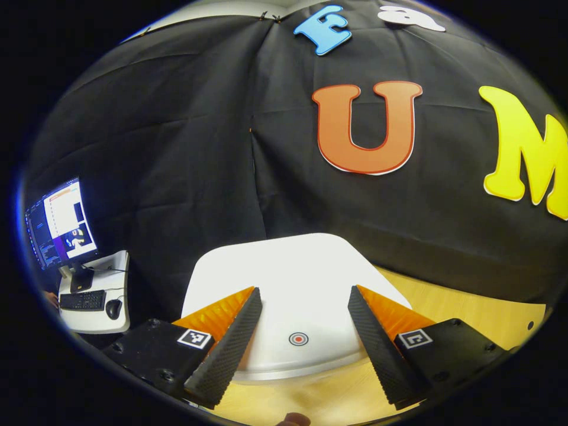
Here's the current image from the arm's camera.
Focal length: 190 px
> Pick the farther one: pixel (432,235) or pixel (296,228).
pixel (296,228)
> Which would the camera see as farther away: pixel (218,138) or pixel (386,143)?
pixel (218,138)
> Does pixel (239,176) lie beyond 0.6 m of the camera? (Y/N)
Y
> Is pixel (189,196) more distant from the camera than 0.3 m? (Y/N)
Y
> Find the depth of pixel (385,249). In meters, please. Digits only.
0.470
